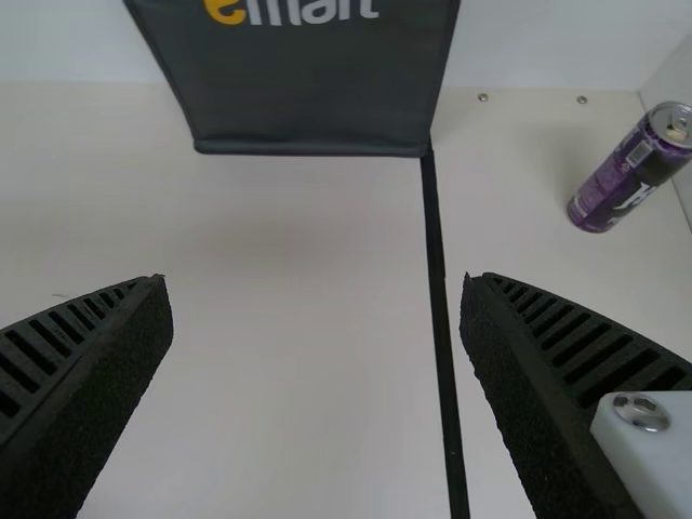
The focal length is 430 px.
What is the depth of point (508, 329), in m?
0.09
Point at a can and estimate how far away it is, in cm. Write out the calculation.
Location: (654, 150)
Edge pixels: (615, 148), (656, 188)
Size in pixels = √((656 - 615)² + (188 - 148)²) = 57 px
True size ≈ 5.3 cm
Depth = focal length × true size / size in pixels = 430 × 5.3 / 57 = 40.0 cm
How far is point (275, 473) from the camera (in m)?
0.38
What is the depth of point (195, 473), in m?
0.38
